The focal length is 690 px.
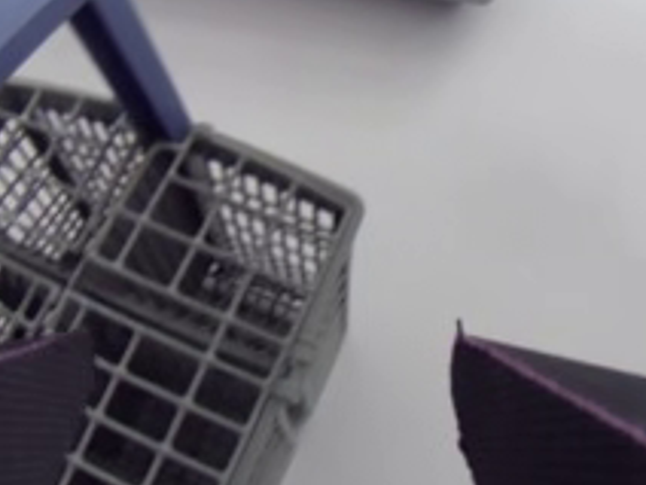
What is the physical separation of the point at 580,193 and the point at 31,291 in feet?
0.890

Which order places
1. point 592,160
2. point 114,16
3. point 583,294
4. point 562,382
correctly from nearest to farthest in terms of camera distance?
point 562,382
point 114,16
point 583,294
point 592,160

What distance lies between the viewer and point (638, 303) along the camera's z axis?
0.321 m

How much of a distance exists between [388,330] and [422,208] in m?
0.067

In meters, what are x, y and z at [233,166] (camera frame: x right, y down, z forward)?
(-0.029, -0.025, 0.224)

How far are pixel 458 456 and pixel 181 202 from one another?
168mm

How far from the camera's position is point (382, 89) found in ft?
1.237

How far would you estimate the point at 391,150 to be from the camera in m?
0.361

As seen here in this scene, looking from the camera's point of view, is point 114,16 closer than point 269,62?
Yes

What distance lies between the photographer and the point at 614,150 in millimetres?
358

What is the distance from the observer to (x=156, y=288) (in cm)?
20.3

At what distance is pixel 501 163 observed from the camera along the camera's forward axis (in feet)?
1.168

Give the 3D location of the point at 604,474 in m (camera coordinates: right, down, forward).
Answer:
(0.028, 0.024, 0.063)

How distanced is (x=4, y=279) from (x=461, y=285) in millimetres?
208

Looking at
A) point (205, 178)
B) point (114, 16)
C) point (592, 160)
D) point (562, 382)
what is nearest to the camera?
point (562, 382)

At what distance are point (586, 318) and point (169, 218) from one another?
0.208 meters

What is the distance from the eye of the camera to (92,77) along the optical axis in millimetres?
388

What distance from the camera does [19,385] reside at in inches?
3.44

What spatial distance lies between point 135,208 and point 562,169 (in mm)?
234

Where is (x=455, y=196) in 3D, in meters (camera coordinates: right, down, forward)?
(0.068, -0.023, 0.349)

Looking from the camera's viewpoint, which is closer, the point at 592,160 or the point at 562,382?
the point at 562,382

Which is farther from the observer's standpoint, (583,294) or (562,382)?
(583,294)

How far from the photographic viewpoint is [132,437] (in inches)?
7.30
